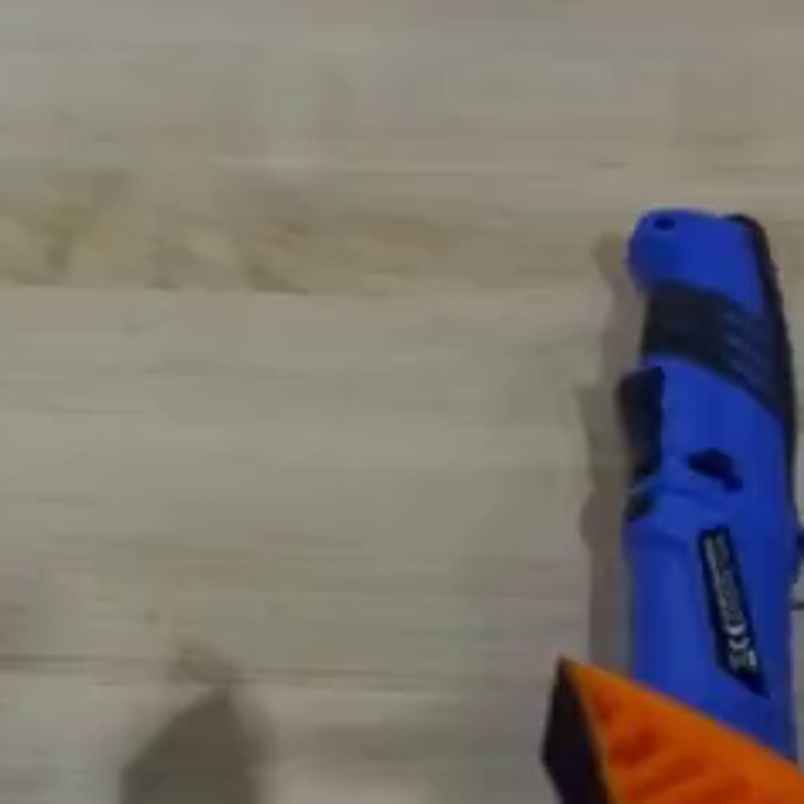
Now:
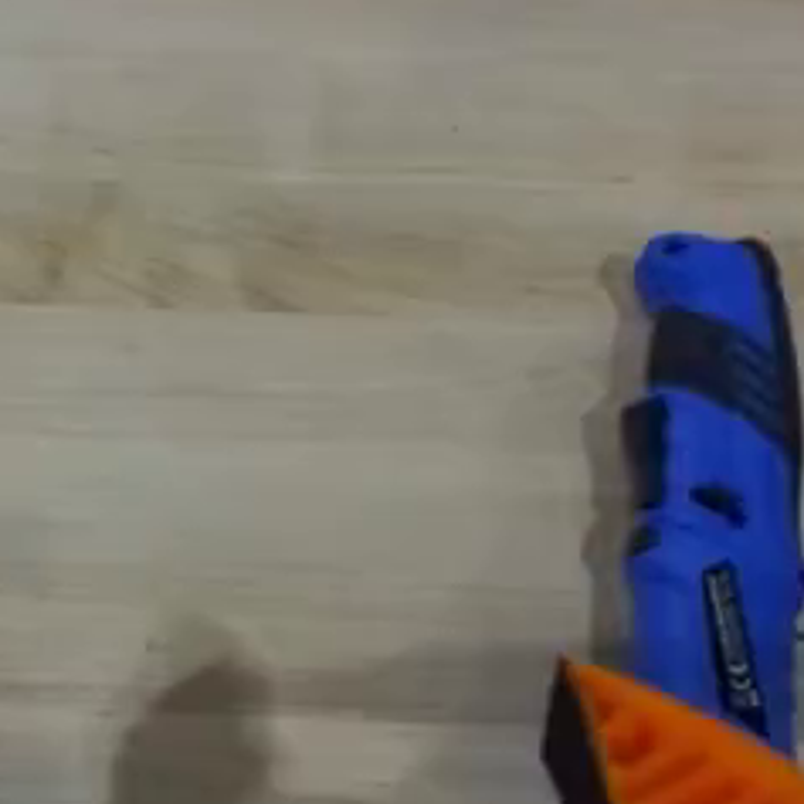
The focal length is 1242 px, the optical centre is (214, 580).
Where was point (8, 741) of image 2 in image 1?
[12, 711]
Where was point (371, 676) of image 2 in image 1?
[373, 647]
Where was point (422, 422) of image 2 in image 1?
[421, 398]
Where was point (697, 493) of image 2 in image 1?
[692, 459]
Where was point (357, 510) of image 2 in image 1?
[358, 484]
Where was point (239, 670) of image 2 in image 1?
[241, 641]
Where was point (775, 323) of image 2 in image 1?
[766, 296]
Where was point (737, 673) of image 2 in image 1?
[735, 633]
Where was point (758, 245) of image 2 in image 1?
[747, 220]
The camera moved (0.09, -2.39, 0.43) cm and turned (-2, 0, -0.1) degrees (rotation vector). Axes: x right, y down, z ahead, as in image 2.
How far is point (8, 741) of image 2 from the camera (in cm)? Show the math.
Match in image 1: (12, 711)
Lens distortion: small
With the camera's turn undone = (12, 711) rotated by (2, 0, 0.1) degrees = (12, 667)
Parallax in y = 667 - 741 = -74 px
Pixels from centre = 667 - 580 = 87 px
Depth = (focal length × move down - pixels from centre × move ahead) / parallax = (1242 × (-2.39) - 87 × 0.43) / (-74) = (-2968.38 - 37.41) / (-74) = -3005.79 / (-74) = 40.6 cm
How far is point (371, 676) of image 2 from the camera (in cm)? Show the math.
Match in image 1: (373, 647)
Lens distortion: small
With the camera's turn undone = (373, 647) rotated by (2, 0, 0.1) degrees = (373, 604)
Parallax in y = 604 - 676 = -72 px
Pixels from centre = 604 - 580 = 24 px
Depth = (focal length × move down - pixels from centre × move ahead) / parallax = (1242 × (-2.39) - 24 × 0.43) / (-72) = (-2968.38 - 10.32) / (-72) = -2978.7 / (-72) = 41.4 cm
